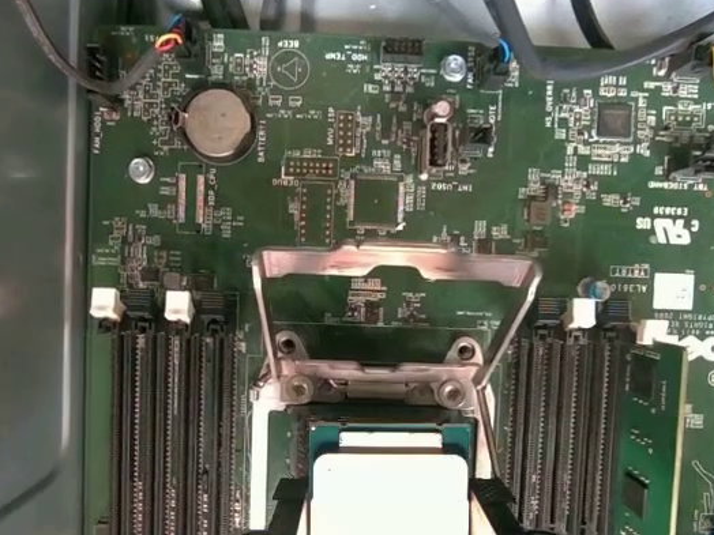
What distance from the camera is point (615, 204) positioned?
17.2cm

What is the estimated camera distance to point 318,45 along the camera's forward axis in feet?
0.56

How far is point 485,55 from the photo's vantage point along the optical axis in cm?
17.0

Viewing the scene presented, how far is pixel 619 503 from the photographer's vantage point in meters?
0.16

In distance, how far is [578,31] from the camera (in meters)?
0.18

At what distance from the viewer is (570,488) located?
0.552 feet

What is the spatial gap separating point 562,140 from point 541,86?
0.02m

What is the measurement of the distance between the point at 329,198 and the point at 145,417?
89mm

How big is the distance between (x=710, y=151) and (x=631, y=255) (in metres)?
0.04

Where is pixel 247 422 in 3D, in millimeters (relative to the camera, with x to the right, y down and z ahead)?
(-34, 49, 167)

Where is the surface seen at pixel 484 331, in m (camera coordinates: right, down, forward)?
(0.041, 0.020, 0.171)

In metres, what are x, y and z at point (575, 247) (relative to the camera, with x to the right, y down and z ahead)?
(0.070, -0.006, 0.172)

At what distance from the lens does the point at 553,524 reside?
0.17 m

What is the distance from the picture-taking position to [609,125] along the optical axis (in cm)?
17.2

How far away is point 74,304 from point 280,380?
2.63 inches

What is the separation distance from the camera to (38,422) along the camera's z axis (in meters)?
0.15

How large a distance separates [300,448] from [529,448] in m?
0.07
